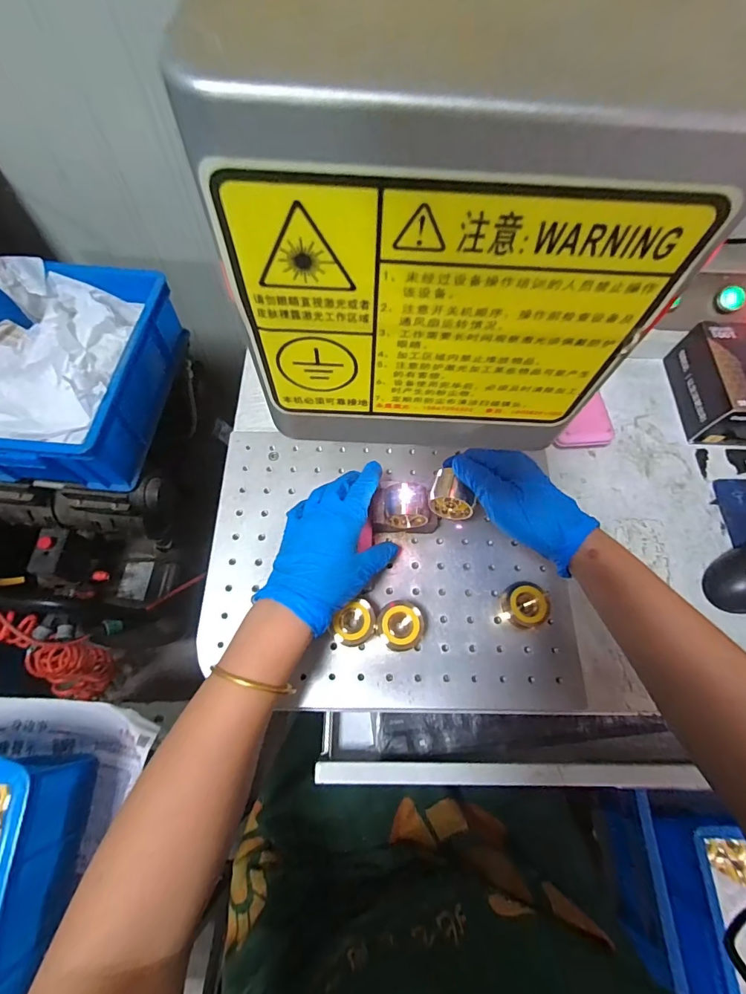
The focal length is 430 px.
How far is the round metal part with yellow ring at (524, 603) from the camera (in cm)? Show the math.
Opposite edges: (502, 605), (550, 605)
Actual size ≈ 4.3 cm
Size in pixels = 550 - 502 = 48 px
Depth = focal length * actual size / size in pixels = 430 * 4.3 / 48 = 38.5 cm
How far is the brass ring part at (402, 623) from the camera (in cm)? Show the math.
Opposite edges: (401, 601), (401, 651)
Actual size ≈ 4.3 cm
Size in pixels = 651 - 601 = 50 px
Depth = focal length * actual size / size in pixels = 430 * 4.3 / 50 = 37.0 cm
